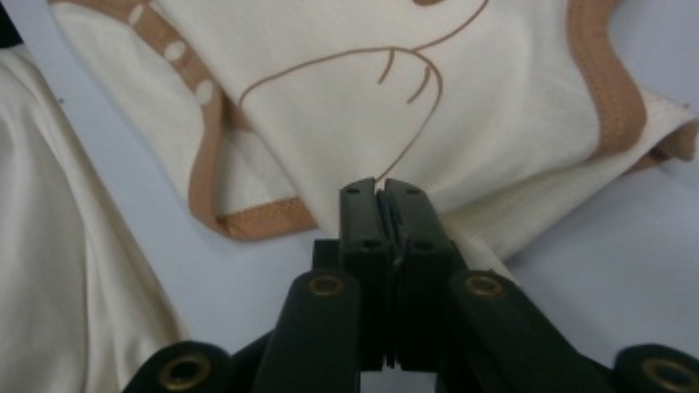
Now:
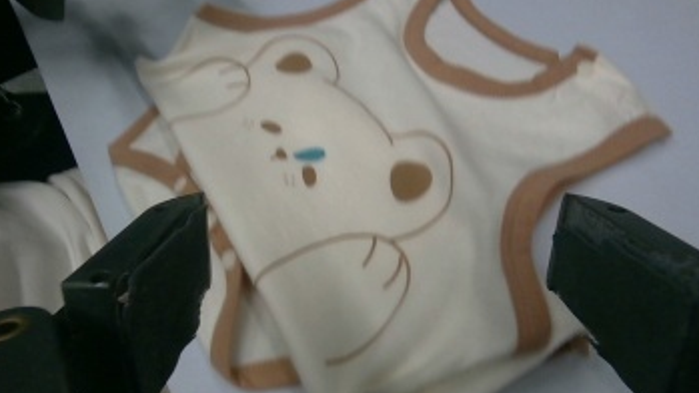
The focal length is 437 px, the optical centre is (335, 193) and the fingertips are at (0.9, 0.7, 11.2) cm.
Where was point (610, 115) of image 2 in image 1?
out of view
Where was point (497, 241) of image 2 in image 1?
[563, 25]
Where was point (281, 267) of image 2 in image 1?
[272, 81]
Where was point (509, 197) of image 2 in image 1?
out of view
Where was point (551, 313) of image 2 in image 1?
[645, 104]
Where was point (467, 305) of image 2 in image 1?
[525, 105]
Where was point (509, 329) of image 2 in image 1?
[587, 127]
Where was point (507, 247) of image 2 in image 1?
[577, 31]
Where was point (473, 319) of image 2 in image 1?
[535, 121]
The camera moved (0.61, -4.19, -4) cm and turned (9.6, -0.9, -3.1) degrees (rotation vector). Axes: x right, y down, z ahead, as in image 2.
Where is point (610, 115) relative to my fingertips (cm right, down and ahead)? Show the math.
In image 1: out of view, so can't triangulate
Depth by eye: about 21.5 cm
Right of the camera: about 13.7 cm
Down from the camera: about -3.9 cm
Offset = (right, down, depth) - fingertips = (13.7, -3.9, 21.5) - (0.9, 0.7, 11.2) = (12.8, -4.6, 10.3) cm
Would the fingertips close on that exact spot? no
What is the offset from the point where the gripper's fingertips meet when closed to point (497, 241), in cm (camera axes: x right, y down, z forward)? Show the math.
In image 1: (563, 25)
Lens distortion: small
Corrected for the turn = (563, 25) rotated by (-9.6, 0.9, 3.1) degrees = (568, 116)
Shift in y = 116 - 241 = -125 px
Pixels from centre = 116 - 193 = -77 px
Depth = (focal length * move down - pixels from centre * move ahead) / shift = (437 * (-4.19) - (-77) * (-4)) / (-125) = (-1831.03 - 308) / (-125) = -2139.03 / (-125) = 17.1 cm
Right of the camera = (x - centre x) * depth / focal length = (497 - 335) * 17.1 / 437 = 6.3 cm
Down from the camera = (y - centre y) * depth / focal length = (241 - 193) * 17.1 / 437 = 1.9 cm
Offset = (right, down, depth) - fingertips = (6.3, 1.9, 17.1) - (0.9, 0.7, 11.2) = (5.4, 1.2, 5.9) cm
Would the fingertips close on that exact spot? no
